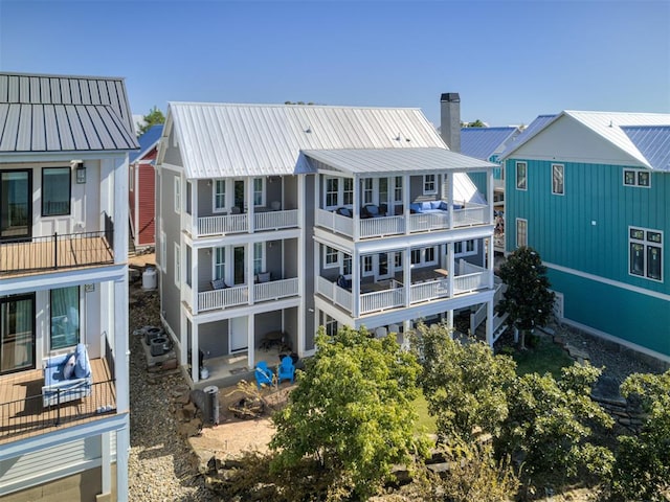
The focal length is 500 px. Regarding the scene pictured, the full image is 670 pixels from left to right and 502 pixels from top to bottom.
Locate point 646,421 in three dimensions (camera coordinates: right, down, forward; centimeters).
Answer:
(810, 445, 1302)

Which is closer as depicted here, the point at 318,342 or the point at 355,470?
the point at 355,470

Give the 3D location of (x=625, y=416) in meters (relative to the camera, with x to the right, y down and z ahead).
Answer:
(10.77, 6.15, 18.55)

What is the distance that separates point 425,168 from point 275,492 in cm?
1248

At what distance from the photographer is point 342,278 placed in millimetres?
20688

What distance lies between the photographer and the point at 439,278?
21.6m

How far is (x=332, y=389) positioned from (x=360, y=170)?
9.27 meters

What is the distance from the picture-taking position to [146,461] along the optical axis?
14.7 metres

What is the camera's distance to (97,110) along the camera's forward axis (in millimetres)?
13312

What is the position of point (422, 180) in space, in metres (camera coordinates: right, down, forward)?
(4.11, -3.33, 23.55)

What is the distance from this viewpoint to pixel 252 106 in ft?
70.5

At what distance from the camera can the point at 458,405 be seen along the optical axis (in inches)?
507

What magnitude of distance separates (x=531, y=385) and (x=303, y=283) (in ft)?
32.9

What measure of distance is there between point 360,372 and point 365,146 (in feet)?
44.6

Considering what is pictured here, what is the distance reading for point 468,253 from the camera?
24.8 m

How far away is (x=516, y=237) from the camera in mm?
28797

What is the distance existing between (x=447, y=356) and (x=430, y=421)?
4.28m

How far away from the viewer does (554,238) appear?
86.7 feet

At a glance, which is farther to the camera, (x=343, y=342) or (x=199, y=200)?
(x=199, y=200)

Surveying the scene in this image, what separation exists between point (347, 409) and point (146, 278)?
1915cm

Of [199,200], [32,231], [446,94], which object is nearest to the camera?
[32,231]

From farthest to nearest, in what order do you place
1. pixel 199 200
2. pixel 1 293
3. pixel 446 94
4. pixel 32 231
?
pixel 446 94 → pixel 199 200 → pixel 32 231 → pixel 1 293
